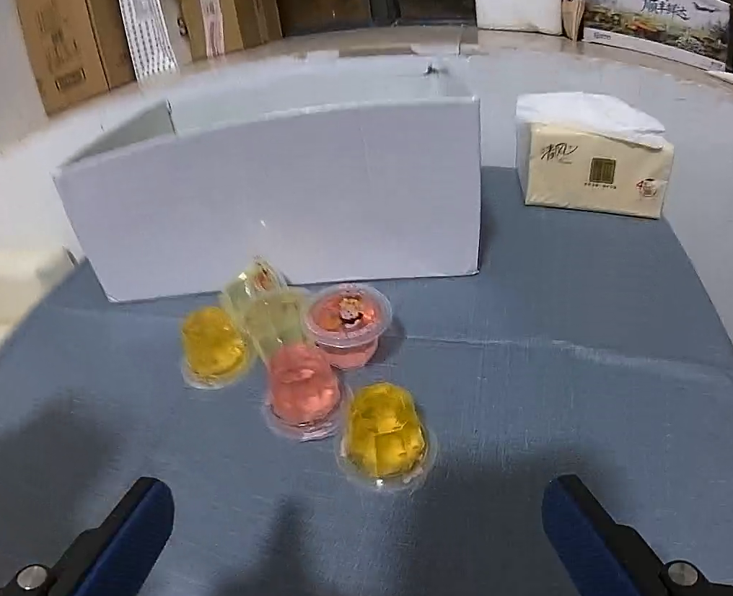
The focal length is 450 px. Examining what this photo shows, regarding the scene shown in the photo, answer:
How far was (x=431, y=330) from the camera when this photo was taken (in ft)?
0.82

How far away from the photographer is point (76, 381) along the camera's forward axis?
0.24 meters

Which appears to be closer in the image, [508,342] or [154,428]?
[154,428]

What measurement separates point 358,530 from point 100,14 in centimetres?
96.1

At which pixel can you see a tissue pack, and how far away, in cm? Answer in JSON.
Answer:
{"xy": [592, 161], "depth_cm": 32.1}

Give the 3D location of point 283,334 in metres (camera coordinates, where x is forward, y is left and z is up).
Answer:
(0.224, 0.042, -0.018)

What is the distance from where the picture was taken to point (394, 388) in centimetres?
18.1

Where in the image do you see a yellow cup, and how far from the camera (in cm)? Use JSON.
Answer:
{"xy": [385, 434], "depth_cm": 16.8}

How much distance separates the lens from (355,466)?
0.604 feet

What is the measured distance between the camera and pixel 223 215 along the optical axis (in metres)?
0.26

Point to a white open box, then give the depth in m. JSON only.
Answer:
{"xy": [283, 200], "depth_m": 0.258}

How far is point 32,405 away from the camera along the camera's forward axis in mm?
230

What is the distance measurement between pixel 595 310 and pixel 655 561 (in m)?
0.21

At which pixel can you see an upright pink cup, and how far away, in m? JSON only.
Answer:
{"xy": [350, 314], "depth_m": 0.220}

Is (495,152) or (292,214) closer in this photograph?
(292,214)

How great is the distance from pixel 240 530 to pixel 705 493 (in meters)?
0.21

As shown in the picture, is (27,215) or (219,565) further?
(27,215)

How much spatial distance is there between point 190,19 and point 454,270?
81.8 centimetres

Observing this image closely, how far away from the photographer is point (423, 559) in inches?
5.79

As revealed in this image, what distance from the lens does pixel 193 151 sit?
0.774 ft

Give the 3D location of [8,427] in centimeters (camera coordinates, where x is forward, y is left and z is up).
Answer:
(21.4, 23.8, -7.7)
